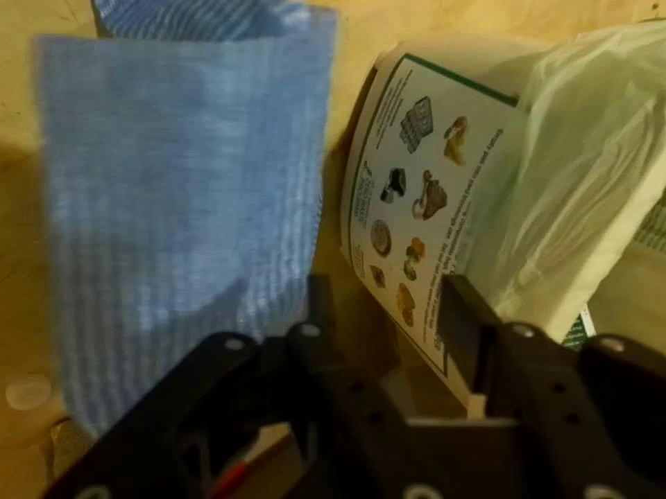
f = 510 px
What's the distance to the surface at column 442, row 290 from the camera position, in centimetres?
about 17 cm
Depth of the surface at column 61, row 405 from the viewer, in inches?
about 15 in
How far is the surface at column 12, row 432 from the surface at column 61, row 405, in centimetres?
about 4 cm
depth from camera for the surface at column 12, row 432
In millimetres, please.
about 367 mm
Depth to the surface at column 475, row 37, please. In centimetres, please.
about 33 cm
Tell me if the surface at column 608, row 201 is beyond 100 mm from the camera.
yes
